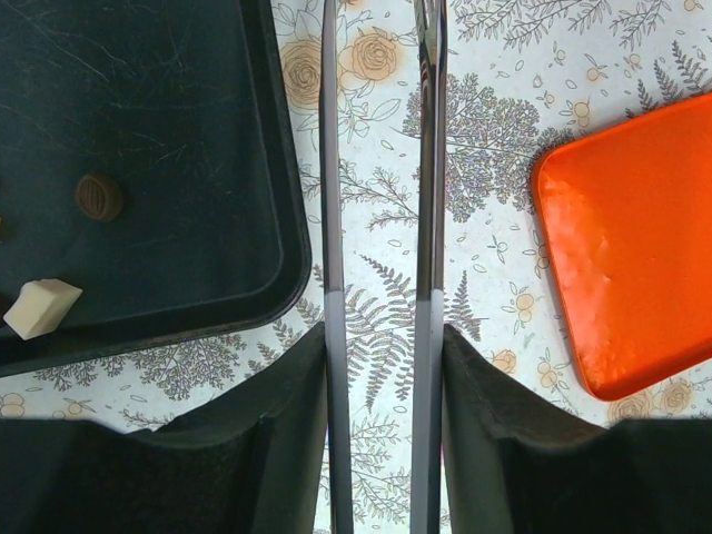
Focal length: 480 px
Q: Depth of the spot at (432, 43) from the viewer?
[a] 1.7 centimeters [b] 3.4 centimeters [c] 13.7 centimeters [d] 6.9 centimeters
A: c
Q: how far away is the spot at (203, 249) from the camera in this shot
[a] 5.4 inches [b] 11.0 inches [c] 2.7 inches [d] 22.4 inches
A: b
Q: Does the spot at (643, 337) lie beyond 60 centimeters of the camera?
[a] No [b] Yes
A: a
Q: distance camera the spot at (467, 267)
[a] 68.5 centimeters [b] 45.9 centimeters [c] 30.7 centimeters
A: c
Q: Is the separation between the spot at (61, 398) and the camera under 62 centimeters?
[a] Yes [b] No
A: a
